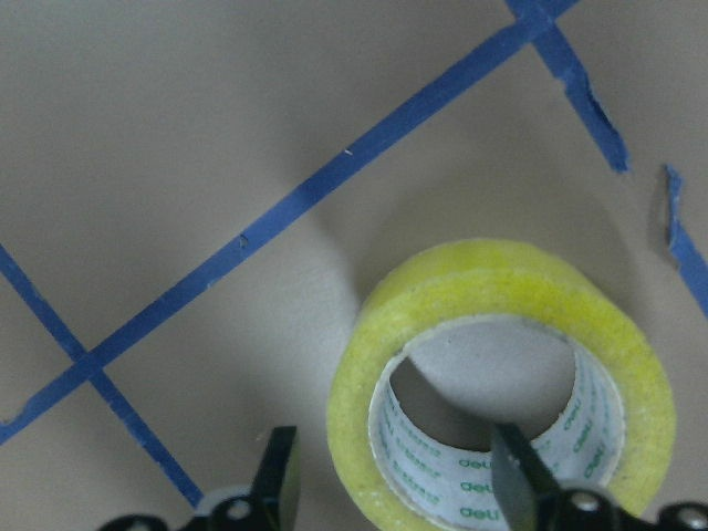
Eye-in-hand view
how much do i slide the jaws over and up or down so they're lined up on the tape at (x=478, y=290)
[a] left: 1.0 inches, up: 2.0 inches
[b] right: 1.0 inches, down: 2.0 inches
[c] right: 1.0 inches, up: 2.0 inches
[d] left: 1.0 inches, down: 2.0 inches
c
